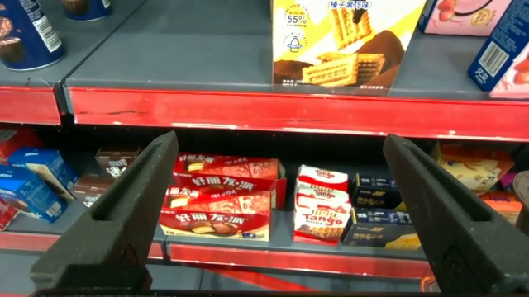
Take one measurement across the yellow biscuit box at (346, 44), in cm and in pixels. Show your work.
Actual span ~ 11.7 cm
Edge pixels: (273, 44), (407, 44)
Span in the image = 407 - 273 = 134 px
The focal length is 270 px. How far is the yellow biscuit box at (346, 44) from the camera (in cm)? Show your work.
Distance = focal length * actual span / span in the image = 270 * 11.7 / 134 = 23.6 cm
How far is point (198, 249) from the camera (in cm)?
59.9
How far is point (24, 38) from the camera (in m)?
0.305
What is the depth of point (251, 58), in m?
0.326
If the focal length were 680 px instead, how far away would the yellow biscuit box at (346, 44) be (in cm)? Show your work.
Distance = focal length * actual span / span in the image = 680 * 11.7 / 134 = 59.4 cm
